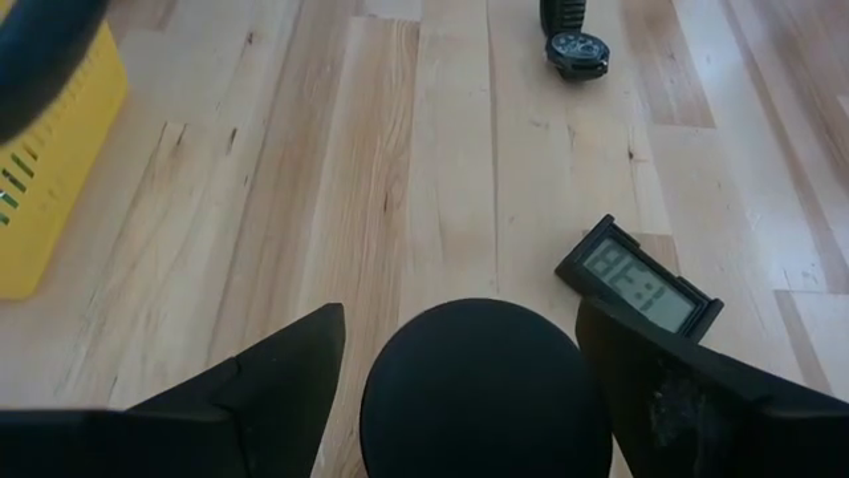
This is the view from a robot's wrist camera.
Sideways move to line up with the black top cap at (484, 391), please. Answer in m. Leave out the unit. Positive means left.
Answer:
-0.001
